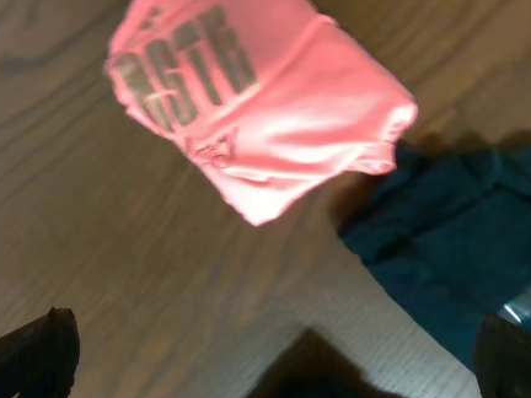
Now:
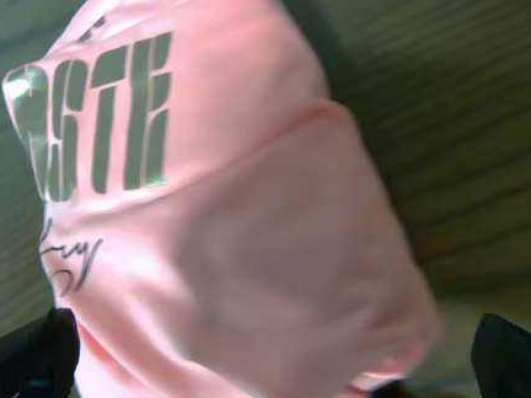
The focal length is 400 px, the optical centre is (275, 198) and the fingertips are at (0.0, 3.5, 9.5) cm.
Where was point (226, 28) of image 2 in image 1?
out of view
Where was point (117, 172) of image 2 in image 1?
[226, 89]
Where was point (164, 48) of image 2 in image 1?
[220, 13]
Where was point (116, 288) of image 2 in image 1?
[258, 146]
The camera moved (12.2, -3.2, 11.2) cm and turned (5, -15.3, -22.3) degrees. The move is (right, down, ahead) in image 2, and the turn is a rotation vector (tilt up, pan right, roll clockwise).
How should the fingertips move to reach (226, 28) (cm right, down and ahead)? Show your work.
Same point in image 1: out of view, so can't triangulate
Estimated depth ≈ 14.8 cm
Right of the camera = (x - centre x) × depth / focal length = (226 - 275) × 14.8 / 400 = -1.8 cm
Down from the camera = (y - centre y) × depth / focal length = (28 - 198) × 14.8 / 400 = -6.3 cm
From the fingertips = (right, down, depth) - fingertips = (-1.8, -6.3, 14.8) - (0.0, 3.5, 9.5) = (-1.8, -9.8, 5.3) cm
If I closed now, would that point be between the fingertips? no
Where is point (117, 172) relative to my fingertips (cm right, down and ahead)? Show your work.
Same point in image 1: (226, 89)
Lens distortion: small
Without the rotation = (226, 89) rotated by (-5, 15.3, 22.3) degrees = (369, 134)
Disparity in x = 369 - 117 = 252 px
Pixels from centre = 369 - 275 = 94 px
Depth = (focal length × move right - pixels from centre × move ahead) / disparity = (400 × 12.2 - 94 × 11.2) / 252 = (4880 - 1052.8) / 252 = 3827.2 / 252 = 15.2 cm
Right of the camera = (x - centre x) × depth / focal length = (117 - 275) × 15.2 / 400 = -6.0 cm
Down from the camera = (y - centre y) × depth / focal length = (172 - 198) × 15.2 / 400 = -1.0 cm
From the fingertips = (right, down, depth) - fingertips = (-6.0, -1.0, 15.2) - (0.0, 3.5, 9.5) = (-6.0, -4.5, 5.7) cm
If I closed now, would that point be between the fingertips? no
